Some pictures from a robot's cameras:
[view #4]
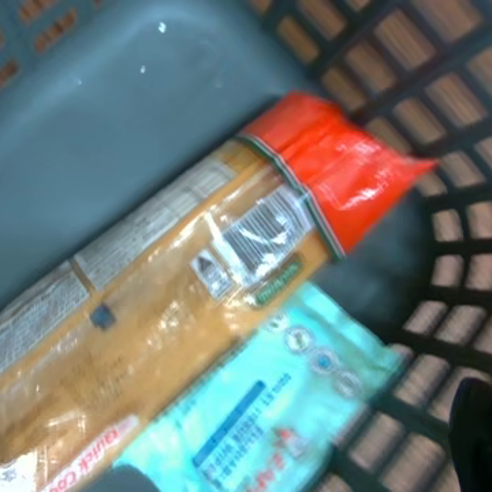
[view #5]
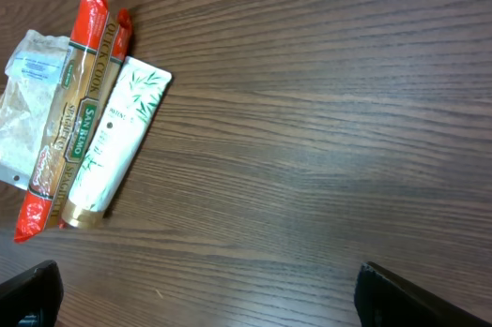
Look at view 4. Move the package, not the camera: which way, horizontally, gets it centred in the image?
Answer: right
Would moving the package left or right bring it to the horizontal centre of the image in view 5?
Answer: right
